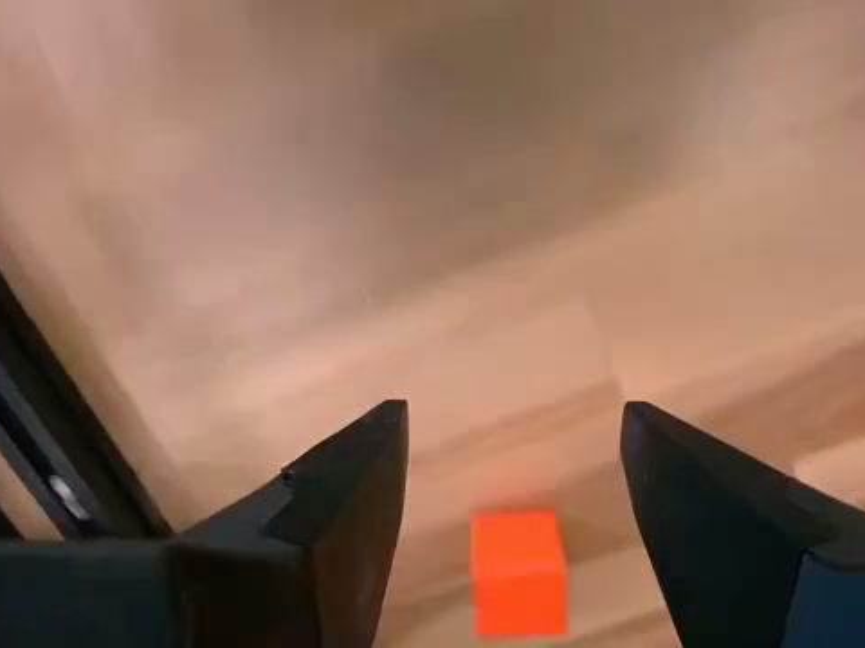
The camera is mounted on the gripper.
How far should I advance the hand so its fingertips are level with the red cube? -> Close to 0.057 m.
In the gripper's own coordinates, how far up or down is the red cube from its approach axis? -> Target offset 0.086 m down.
